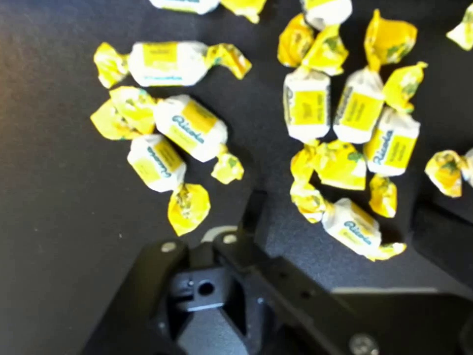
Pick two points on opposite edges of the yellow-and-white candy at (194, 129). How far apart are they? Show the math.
Real size ≈ 4.1 cm
Edge pixels: (160, 101), (243, 170)
Size in the image = √((243 − 160)² + (170 − 101)²) = 108 px
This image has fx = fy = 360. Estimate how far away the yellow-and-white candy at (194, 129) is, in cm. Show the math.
Distance from the camera = focal length × real size / size in the image = 360 × 4.1 / 108 = 13.7 cm
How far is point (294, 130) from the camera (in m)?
0.131
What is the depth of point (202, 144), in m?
0.137
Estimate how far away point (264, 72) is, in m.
0.136
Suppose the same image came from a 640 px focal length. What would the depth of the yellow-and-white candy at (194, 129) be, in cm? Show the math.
Distance from the camera = focal length × real size / size in the image = 640 × 4.1 / 108 = 24.3 cm
